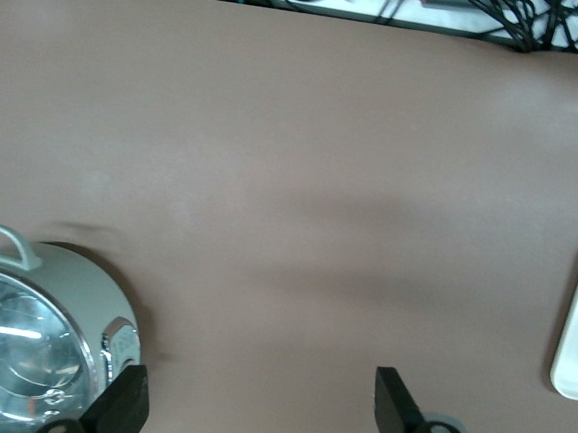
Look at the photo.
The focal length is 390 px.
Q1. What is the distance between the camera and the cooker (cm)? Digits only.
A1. 45.6

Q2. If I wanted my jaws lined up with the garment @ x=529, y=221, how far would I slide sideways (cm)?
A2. Not in frame.

